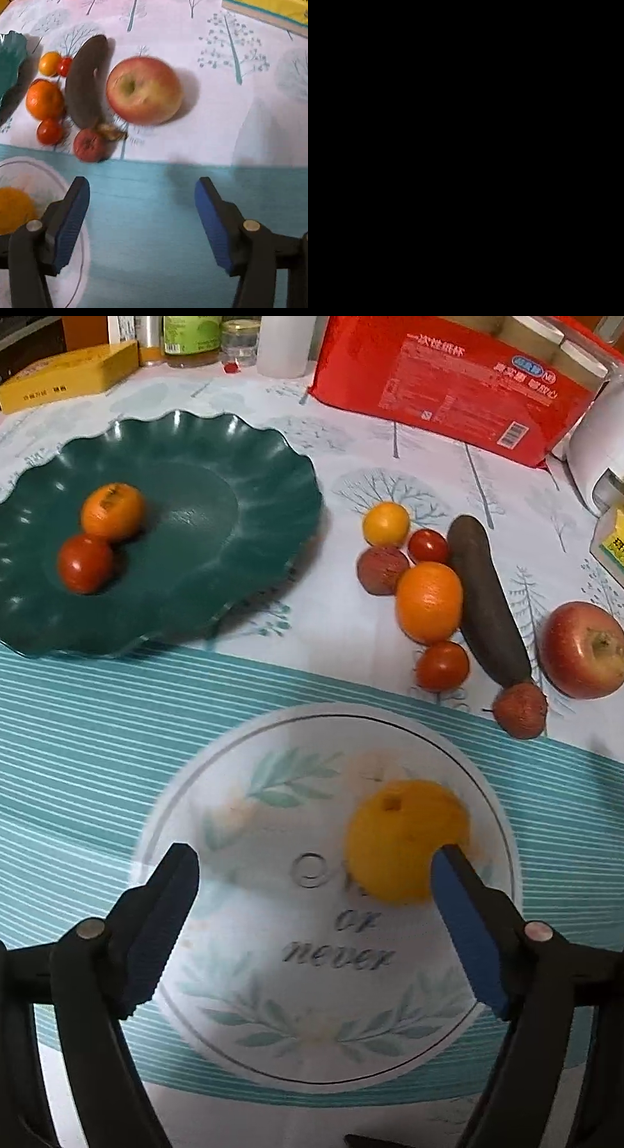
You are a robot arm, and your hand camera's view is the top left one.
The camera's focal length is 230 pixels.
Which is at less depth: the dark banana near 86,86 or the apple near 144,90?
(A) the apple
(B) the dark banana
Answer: (A)
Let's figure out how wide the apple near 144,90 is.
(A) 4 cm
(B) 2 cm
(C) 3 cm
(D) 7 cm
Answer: (D)
